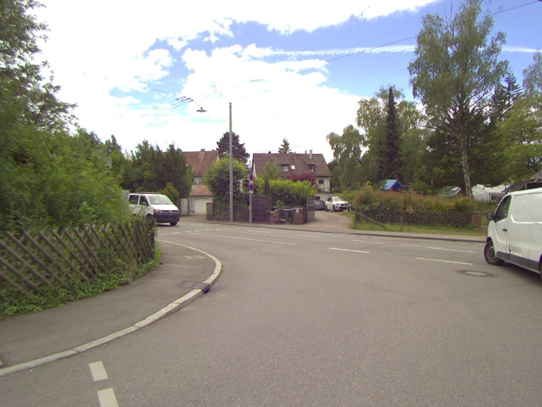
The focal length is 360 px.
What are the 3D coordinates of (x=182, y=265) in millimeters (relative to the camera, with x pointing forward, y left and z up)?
(8312, 2056, -1387)

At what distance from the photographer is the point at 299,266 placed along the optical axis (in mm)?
8860

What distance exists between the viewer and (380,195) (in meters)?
24.1

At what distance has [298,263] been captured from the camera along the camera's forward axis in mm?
9308

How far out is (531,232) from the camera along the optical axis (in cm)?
738

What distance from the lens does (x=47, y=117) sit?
1491 cm

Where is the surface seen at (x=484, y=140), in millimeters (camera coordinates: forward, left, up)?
(31131, -18037, 5113)

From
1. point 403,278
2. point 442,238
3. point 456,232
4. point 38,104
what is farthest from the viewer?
point 456,232

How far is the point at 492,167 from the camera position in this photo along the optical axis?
3253 centimetres

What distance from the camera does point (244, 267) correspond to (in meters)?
8.79

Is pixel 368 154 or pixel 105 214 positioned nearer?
pixel 105 214

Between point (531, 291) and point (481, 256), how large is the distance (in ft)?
15.6

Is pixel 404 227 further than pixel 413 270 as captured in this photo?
Yes

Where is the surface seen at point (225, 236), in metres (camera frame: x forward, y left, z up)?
(15.34, 1.93, -1.36)

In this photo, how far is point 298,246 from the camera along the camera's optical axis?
1261 centimetres

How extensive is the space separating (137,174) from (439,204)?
28136 millimetres

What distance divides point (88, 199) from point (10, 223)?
185 centimetres

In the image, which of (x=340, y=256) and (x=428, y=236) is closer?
(x=340, y=256)

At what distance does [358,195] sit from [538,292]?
1789 cm

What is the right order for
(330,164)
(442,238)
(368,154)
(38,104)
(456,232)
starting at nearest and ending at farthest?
(38,104) → (442,238) → (456,232) → (368,154) → (330,164)

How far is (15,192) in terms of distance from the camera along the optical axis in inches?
243

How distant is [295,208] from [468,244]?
478 inches

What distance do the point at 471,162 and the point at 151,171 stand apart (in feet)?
98.3
